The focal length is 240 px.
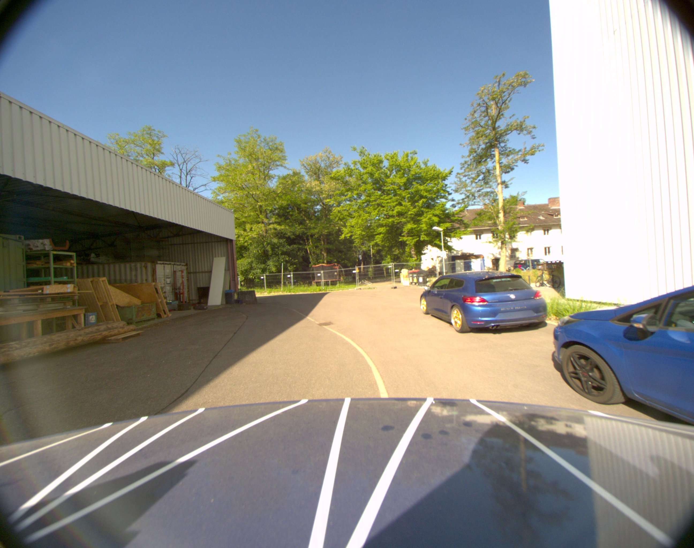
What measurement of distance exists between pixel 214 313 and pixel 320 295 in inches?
329

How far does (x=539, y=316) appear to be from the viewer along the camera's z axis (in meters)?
4.93

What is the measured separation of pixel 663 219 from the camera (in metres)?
5.49

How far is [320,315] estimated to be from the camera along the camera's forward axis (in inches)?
408

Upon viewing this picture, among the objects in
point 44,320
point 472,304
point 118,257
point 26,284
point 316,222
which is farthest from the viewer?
point 316,222

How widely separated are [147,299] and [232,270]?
5809mm

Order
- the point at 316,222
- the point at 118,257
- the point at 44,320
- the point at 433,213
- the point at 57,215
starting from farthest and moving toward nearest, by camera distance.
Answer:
1. the point at 316,222
2. the point at 433,213
3. the point at 118,257
4. the point at 57,215
5. the point at 44,320

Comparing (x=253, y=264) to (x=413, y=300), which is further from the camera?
(x=253, y=264)

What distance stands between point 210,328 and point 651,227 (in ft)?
39.9

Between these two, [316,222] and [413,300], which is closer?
[413,300]

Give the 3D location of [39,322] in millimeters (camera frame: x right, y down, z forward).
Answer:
(-7576, 1110, 5980)

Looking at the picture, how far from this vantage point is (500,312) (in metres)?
4.83

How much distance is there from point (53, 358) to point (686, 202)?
1335 centimetres

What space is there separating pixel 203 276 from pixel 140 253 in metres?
3.68

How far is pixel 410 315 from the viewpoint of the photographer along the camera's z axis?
8.33 metres

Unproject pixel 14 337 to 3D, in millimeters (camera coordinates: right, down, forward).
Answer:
(-8947, 1621, 6536)

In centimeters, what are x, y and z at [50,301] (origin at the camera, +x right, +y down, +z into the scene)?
(-745, 62, 609)

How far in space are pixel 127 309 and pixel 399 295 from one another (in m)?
12.1

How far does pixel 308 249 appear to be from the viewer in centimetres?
4202

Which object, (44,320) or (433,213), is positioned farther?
(433,213)

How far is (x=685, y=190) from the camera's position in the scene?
510 centimetres

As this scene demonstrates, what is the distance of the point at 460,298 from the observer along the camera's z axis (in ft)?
17.5

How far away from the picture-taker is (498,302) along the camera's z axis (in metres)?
4.88
